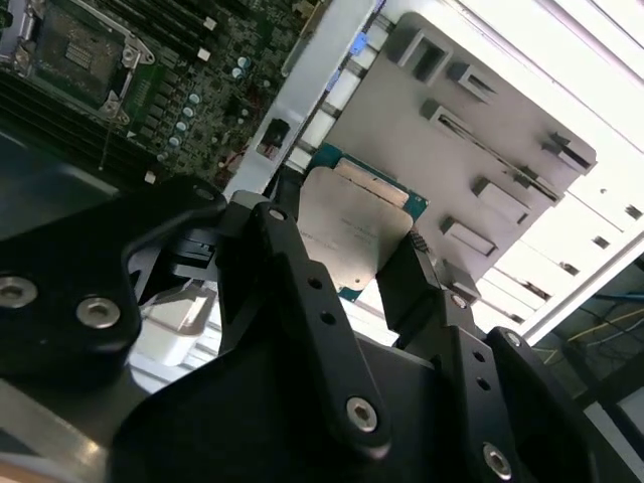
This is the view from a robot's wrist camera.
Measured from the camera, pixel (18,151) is 33.0 cm away.
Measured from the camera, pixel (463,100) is 33.7 cm away.
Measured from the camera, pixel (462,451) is 6.8 cm away.
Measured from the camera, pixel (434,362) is 9.8 cm away.
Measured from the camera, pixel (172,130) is 33.9 cm away.
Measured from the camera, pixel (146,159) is 35.0 cm away.
